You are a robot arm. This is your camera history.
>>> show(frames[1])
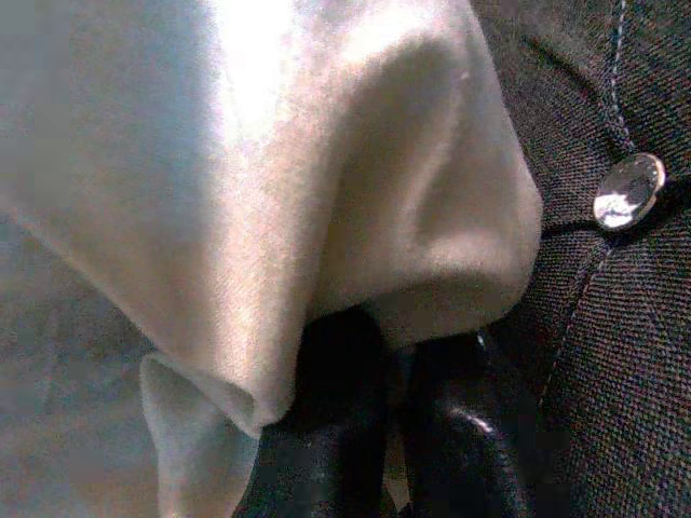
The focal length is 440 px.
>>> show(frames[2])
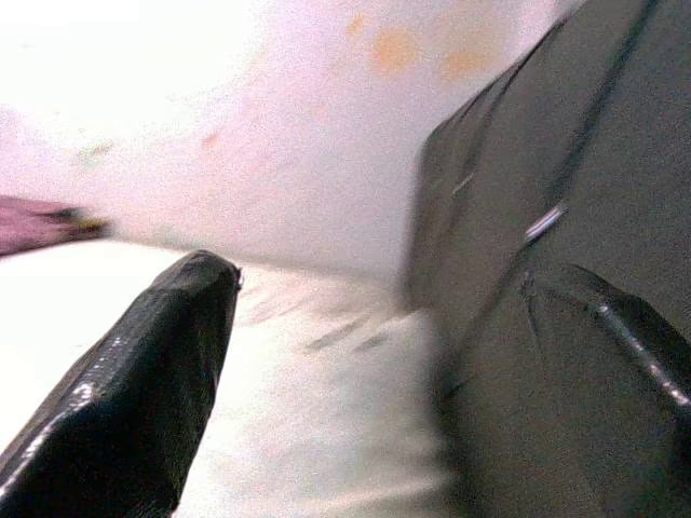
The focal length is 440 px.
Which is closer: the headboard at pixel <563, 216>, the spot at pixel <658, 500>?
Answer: spot at pixel <658, 500>
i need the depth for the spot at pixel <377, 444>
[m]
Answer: 0.337
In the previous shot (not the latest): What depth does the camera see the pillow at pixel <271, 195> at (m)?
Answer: 0.055
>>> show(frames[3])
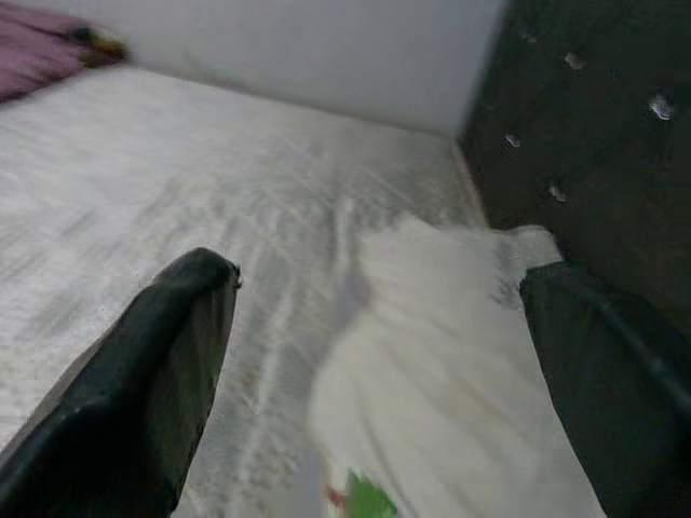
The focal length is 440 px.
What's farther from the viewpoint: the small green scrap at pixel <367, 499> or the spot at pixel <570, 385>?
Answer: small green scrap at pixel <367, 499>
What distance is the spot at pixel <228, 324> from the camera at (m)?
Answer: 0.099
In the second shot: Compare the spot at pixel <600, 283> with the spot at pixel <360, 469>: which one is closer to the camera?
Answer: spot at pixel <600, 283>
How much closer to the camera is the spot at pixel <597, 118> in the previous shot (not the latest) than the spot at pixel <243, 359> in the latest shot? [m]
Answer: 0.316
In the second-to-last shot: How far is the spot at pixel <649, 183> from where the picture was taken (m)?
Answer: 0.181
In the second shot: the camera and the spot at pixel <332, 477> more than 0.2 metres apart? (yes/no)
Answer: yes
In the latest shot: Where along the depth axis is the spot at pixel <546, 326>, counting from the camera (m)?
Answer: 0.095
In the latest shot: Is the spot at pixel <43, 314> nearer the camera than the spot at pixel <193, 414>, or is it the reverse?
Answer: spot at pixel <193, 414>
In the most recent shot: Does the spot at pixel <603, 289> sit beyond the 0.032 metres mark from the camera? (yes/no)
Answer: yes
